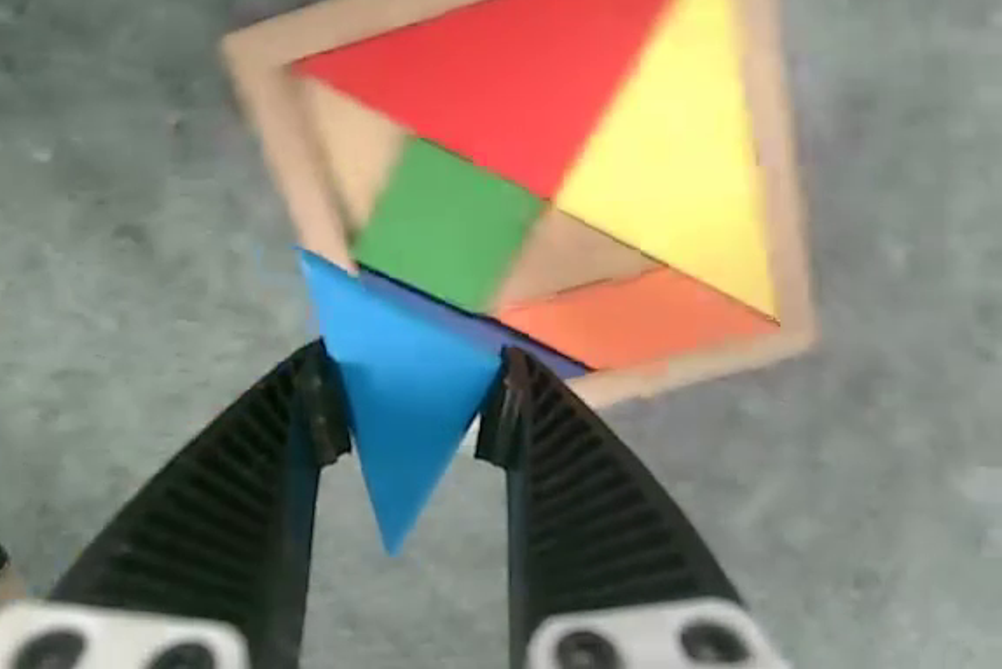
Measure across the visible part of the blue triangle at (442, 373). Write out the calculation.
True size ~ 2.4 cm
Edge pixels: (347, 402), (500, 357)
Size in pixels = sqrt((500 - 347)**2 + (402 - 357)**2) = 159 px
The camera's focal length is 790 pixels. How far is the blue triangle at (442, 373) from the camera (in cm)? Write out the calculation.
Depth = focal length * true size / size in pixels = 790 * 2.4 / 159 = 11.9 cm
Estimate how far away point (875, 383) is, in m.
0.244
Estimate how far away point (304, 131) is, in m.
0.195
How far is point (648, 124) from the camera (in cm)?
19.8
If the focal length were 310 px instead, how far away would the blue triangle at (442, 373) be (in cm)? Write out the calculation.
Depth = focal length * true size / size in pixels = 310 * 2.4 / 159 = 4.7 cm
